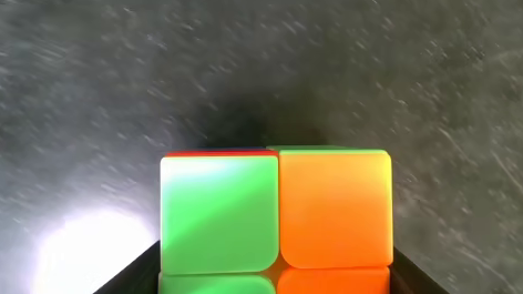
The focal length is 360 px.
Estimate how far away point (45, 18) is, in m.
0.114
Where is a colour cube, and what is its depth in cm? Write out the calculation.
Location: (276, 234)
Edges: (161, 240), (391, 240)
Span in pixels = 391 − 161 = 230 px
Physical span ≈ 5.0 cm
Depth = focal length × physical span / span in pixels = 360 × 5.0 / 230 = 7.8 cm
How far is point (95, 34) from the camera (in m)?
0.115
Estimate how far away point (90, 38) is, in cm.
11.5
